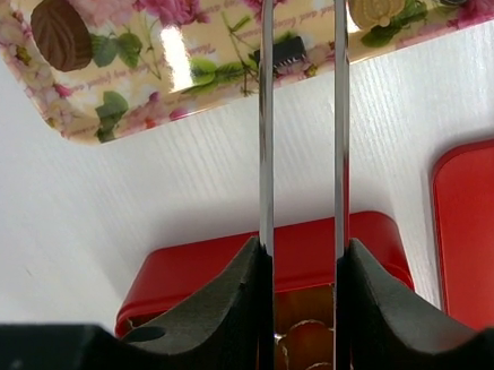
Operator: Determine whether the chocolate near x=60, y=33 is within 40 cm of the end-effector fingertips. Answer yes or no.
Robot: yes
